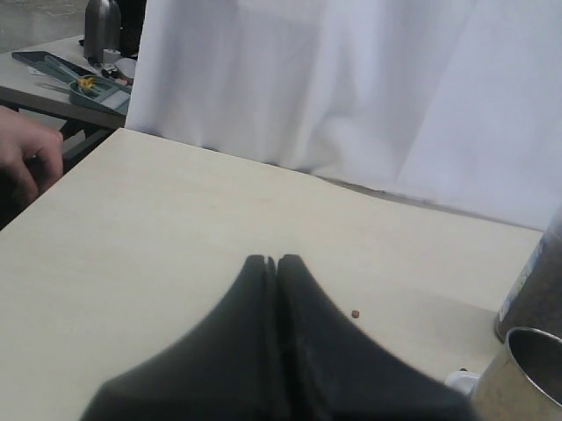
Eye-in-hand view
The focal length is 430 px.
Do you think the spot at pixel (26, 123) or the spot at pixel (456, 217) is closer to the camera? It looks like the spot at pixel (26, 123) is nearer.
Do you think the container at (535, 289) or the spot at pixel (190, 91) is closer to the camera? It looks like the container at (535, 289) is nearer.
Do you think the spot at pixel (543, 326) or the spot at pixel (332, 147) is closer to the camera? It looks like the spot at pixel (543, 326) is nearer.
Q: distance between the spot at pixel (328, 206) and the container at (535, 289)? My estimate is 27.4 cm.
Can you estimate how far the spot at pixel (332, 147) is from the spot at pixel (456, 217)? ~22.9 cm
